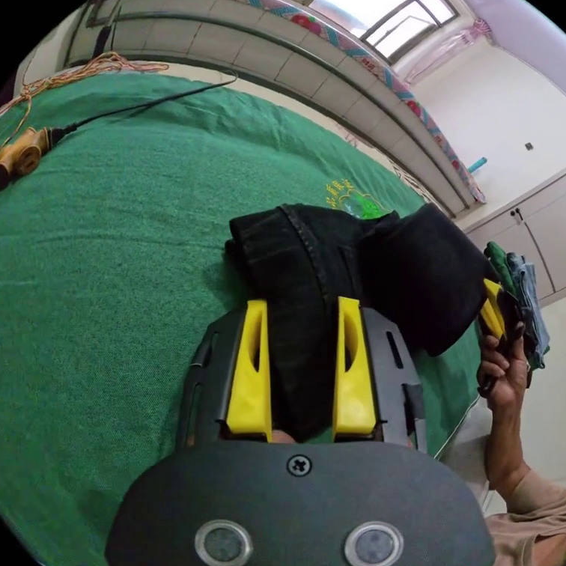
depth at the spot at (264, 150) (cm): 31.9
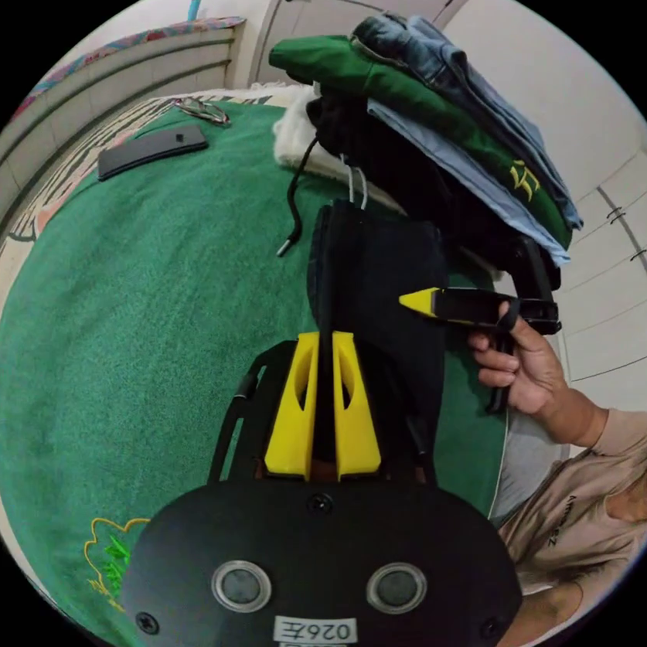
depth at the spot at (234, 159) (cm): 24.7
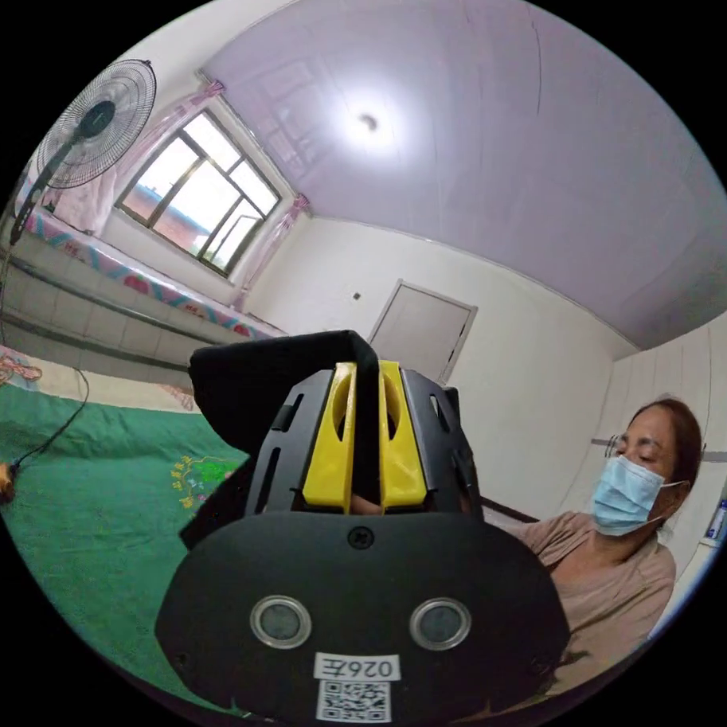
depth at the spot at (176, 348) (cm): 110.1
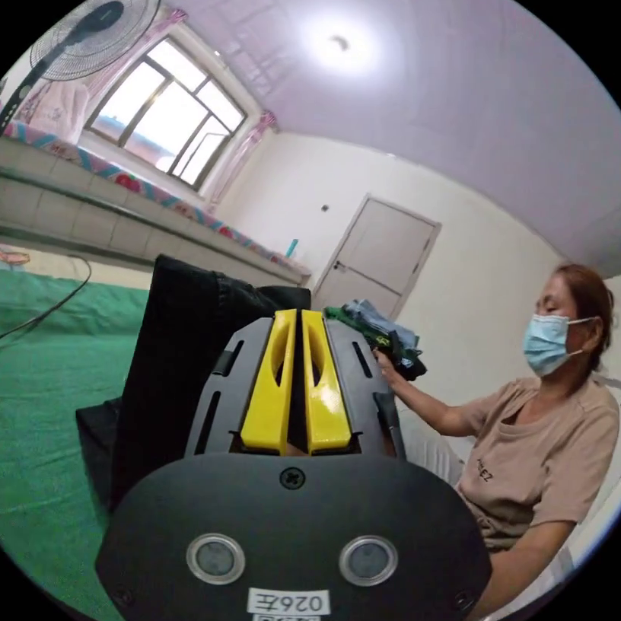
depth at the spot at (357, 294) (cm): 284.7
